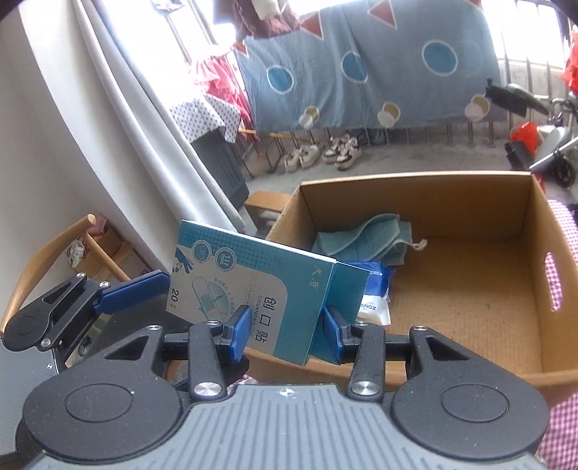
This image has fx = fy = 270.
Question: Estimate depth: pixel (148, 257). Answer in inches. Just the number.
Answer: 46.5

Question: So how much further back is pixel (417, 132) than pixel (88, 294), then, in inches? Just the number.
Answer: 50.9

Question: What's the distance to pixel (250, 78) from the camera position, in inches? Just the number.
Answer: 63.6

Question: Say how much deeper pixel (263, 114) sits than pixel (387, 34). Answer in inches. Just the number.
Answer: 29.7

